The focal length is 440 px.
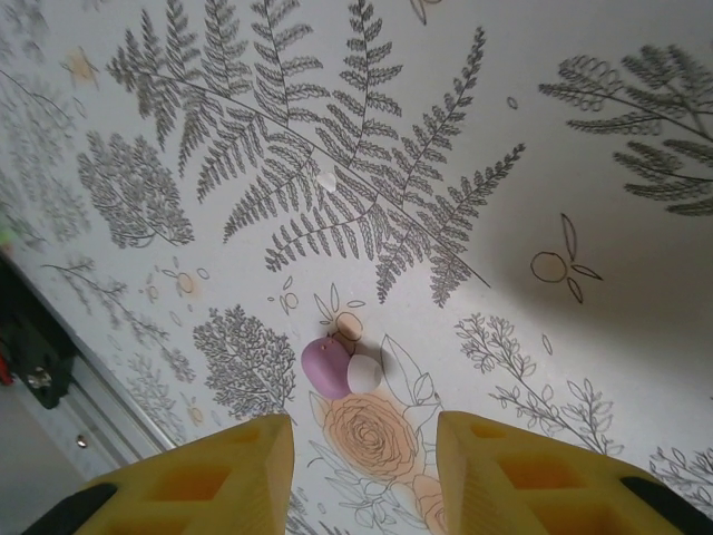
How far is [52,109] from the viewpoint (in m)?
0.197

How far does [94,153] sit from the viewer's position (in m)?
0.190

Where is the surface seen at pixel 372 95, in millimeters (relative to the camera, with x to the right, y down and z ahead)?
(4, -47, 118)

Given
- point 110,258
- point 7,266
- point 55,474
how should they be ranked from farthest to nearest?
1. point 55,474
2. point 7,266
3. point 110,258

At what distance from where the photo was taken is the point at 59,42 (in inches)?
7.05

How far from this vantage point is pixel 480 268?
0.386 feet

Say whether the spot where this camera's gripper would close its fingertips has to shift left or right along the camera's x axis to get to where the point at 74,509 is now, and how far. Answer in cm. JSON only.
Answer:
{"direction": "left", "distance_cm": 4.0}

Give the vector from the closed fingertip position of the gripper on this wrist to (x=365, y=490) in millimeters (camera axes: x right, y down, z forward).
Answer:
(1, 51, 75)

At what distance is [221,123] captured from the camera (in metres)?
0.148

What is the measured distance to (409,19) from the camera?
0.107 meters

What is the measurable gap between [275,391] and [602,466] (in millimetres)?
134

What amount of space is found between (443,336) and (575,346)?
1.40 inches

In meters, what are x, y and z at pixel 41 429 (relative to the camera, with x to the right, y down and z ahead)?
(-0.243, 0.124, 0.328)

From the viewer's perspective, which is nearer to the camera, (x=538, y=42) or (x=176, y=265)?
(x=538, y=42)

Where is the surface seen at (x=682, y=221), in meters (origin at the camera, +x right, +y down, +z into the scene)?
(0.069, -0.010, 0.092)

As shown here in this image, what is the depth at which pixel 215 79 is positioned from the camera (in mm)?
144

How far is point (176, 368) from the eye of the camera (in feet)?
0.689

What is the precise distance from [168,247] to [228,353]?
5.2 cm

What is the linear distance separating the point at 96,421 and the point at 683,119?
333mm

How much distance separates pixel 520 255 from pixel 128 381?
0.729 feet

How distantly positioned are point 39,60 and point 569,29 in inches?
8.44

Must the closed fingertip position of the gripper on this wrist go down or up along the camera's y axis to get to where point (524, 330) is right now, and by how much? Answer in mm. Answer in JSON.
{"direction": "up", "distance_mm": 19}

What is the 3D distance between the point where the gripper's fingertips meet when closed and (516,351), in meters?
0.051

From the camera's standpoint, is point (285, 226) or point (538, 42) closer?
point (538, 42)

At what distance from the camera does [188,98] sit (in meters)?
0.152

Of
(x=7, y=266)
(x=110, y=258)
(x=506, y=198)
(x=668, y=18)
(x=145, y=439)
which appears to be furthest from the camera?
(x=7, y=266)

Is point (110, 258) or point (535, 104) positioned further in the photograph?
point (110, 258)
